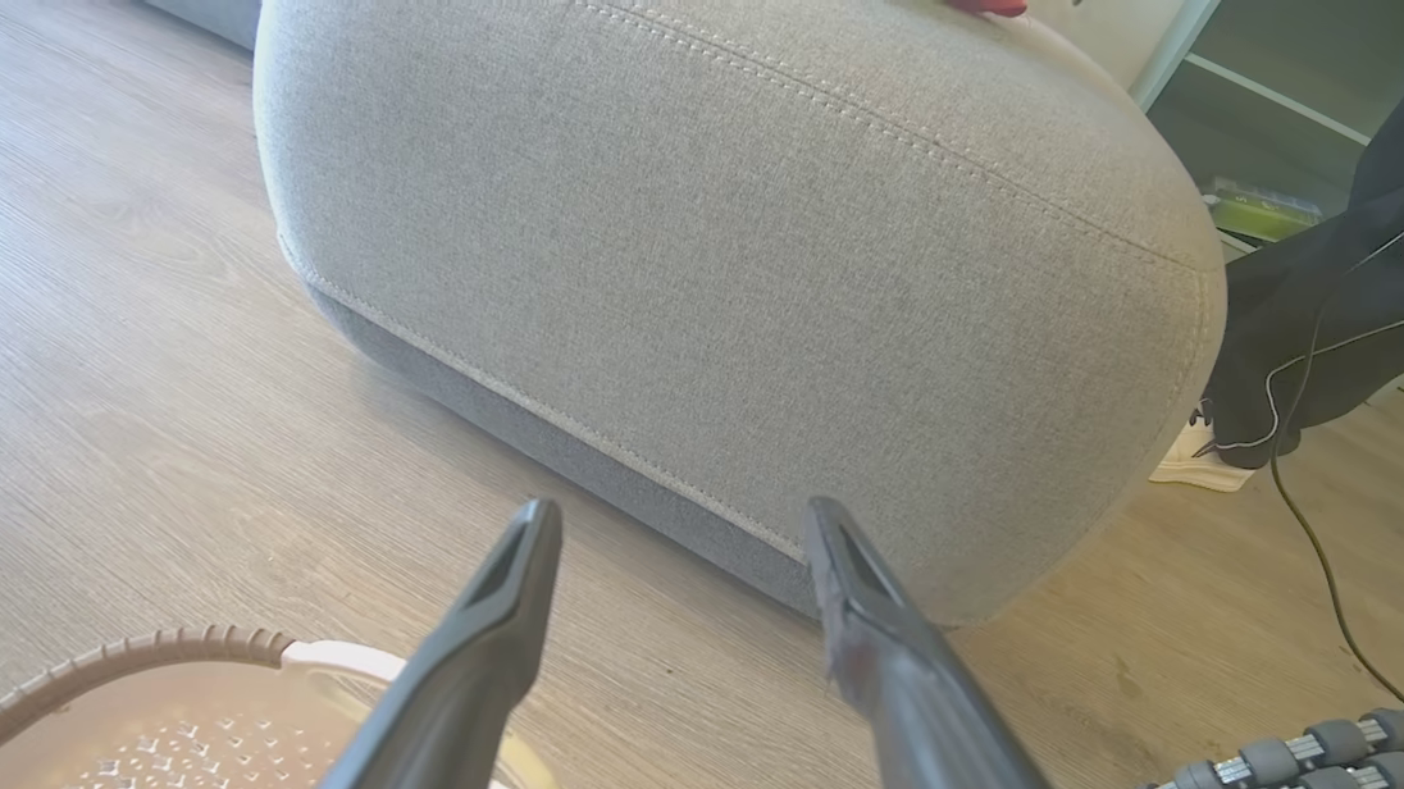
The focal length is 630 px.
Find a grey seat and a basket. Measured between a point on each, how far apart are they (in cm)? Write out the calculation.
Grey seat: pixel (775, 247), depth ~ 28.4 cm
Basket: pixel (144, 764), depth ~ 22.9 cm
Gap across the image ~ 32.1 cm
Depth gap = 28.4 - 22.9 = 5.5 cm
Straight-line distance = sqrt(gap across the image**2 + depth gap**2) = sqrt(32.1**2 + 5.5**2) = 32.6 cm
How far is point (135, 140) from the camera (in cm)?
70.8
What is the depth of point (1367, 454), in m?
1.10
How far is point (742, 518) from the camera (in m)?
0.38
